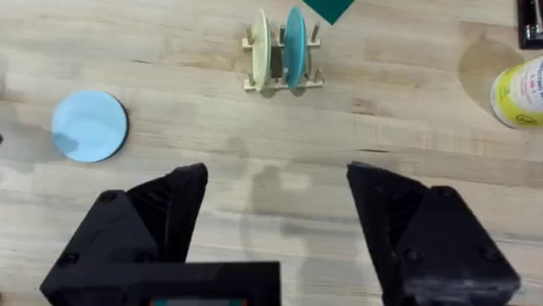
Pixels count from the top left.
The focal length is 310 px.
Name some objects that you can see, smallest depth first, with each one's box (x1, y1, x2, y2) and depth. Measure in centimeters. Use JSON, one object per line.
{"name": "cream plate", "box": [251, 9, 272, 92], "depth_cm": 42.5}
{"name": "light blue round disc", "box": [283, 7, 306, 88], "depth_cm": 43.7}
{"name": "yellow and white can", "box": [490, 56, 543, 128], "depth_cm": 46.1}
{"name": "light blue round disc", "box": [52, 90, 128, 162], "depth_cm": 49.1}

